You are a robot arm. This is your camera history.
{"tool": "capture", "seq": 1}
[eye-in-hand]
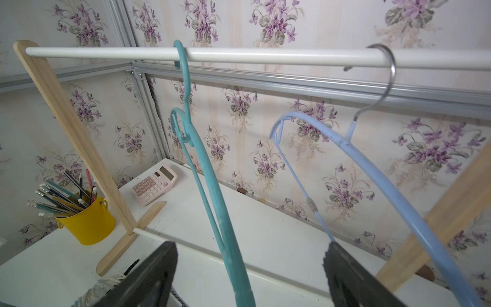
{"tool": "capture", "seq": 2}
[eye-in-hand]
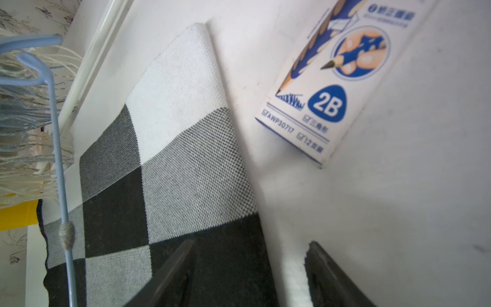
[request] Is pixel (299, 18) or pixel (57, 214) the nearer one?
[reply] Pixel (299, 18)
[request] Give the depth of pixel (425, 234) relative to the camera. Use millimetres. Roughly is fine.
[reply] About 76 millimetres
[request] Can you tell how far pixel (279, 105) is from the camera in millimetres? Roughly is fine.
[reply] About 101 millimetres
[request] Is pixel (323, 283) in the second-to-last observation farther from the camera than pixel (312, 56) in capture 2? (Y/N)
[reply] Y
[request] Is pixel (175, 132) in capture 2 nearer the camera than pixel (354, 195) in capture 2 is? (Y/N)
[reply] N
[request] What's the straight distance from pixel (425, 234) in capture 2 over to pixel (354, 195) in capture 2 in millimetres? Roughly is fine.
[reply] About 30 millimetres
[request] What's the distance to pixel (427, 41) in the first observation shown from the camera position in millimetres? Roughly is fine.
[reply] About 274 millimetres
